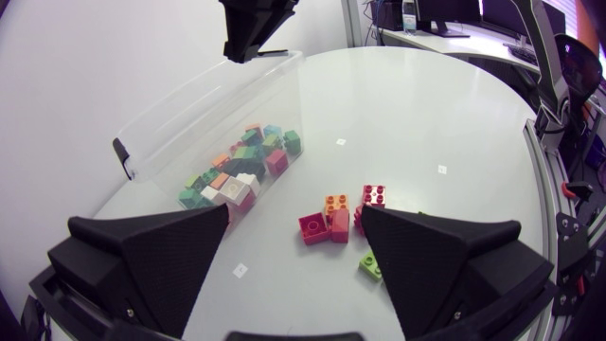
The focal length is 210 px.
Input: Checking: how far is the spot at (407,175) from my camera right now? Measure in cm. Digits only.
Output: 30.4
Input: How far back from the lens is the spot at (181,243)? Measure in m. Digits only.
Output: 0.061
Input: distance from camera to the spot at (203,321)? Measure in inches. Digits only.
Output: 7.6
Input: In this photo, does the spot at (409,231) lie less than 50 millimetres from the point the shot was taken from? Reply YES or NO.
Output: NO.
